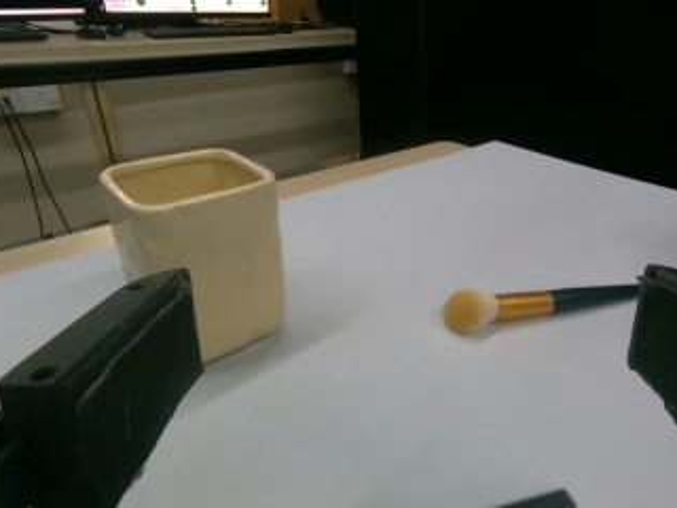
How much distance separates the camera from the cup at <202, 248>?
I'd say 248 millimetres.
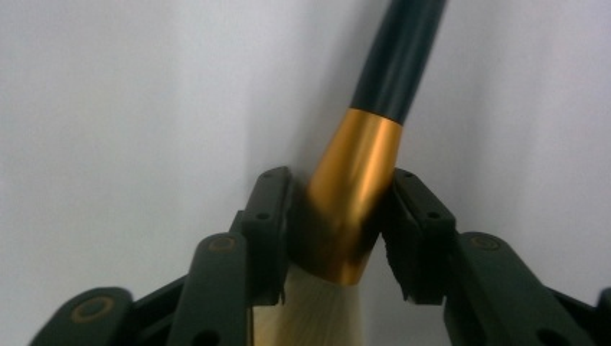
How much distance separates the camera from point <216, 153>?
I'd say 105 millimetres.
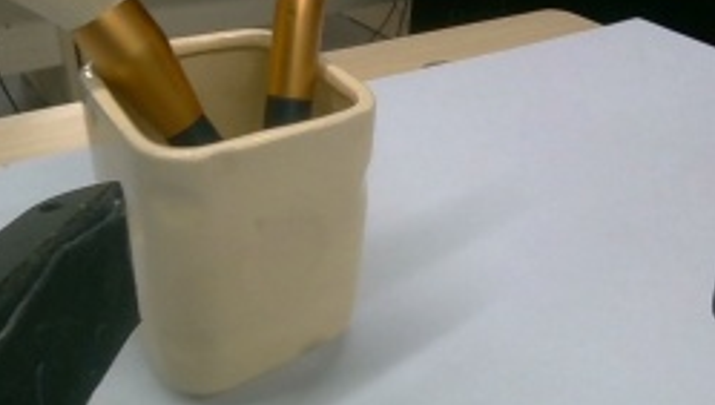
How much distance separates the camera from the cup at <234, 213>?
I'd say 186 millimetres.
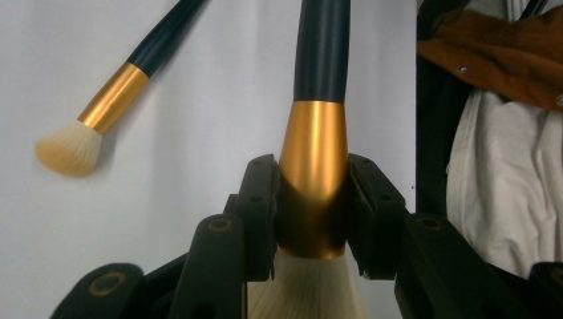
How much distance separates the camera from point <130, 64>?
I'd say 176 millimetres.
